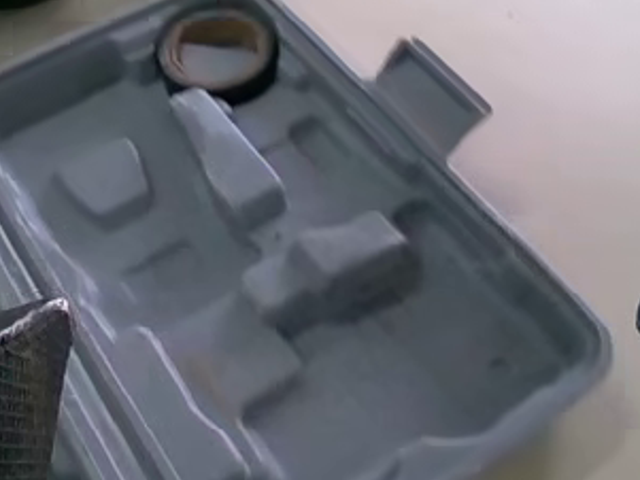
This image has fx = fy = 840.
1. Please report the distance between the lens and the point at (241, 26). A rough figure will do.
About 30 cm.
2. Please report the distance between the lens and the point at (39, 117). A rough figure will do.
About 29 cm.
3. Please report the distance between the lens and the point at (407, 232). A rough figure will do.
About 26 cm.
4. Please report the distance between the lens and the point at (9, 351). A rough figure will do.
About 8 cm.
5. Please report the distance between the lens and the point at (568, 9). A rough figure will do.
About 33 cm.
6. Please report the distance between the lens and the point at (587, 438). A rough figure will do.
About 22 cm.
